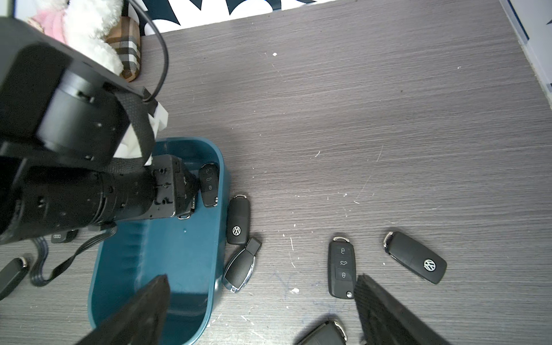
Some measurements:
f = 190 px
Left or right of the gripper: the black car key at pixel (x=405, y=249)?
Right.
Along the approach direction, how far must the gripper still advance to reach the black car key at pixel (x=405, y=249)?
11.6 cm.
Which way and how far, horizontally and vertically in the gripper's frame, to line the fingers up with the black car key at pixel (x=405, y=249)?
Right 17.1 cm, down 10.1 cm.
